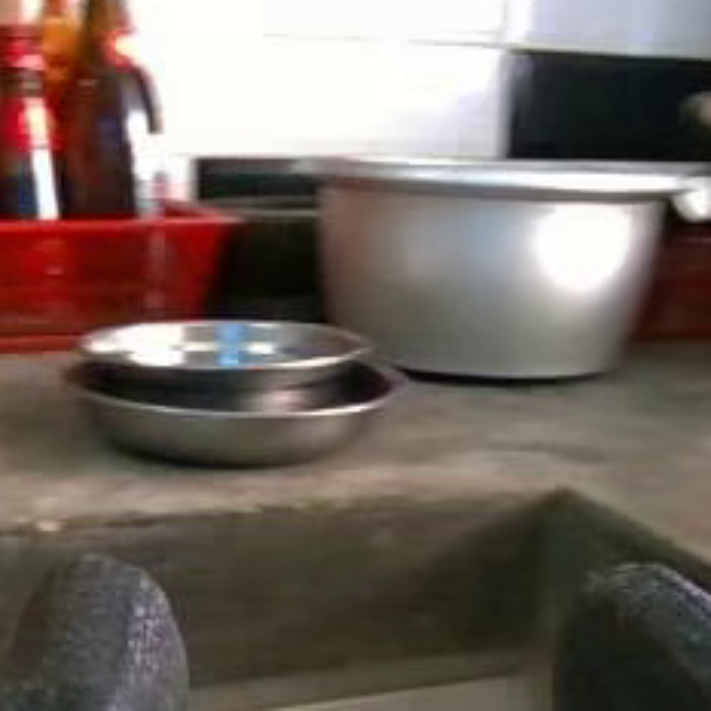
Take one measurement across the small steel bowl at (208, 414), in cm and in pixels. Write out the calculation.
Physical size ~ 12.7 cm
Endpoints: (90, 416), (377, 412)
Size in the image = sqrt((377 - 90)**2 + (416 - 412)**2) = 287 px
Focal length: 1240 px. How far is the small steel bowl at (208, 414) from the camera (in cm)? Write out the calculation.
Distance = focal length * physical size / size in the image = 1240 * 12.7 / 287 = 54.9 cm
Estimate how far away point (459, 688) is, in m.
0.556
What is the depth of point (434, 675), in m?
0.552
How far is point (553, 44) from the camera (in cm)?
108.7
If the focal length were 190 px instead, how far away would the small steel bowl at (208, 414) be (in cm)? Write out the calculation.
Distance = focal length * physical size / size in the image = 190 * 12.7 / 287 = 8.4 cm
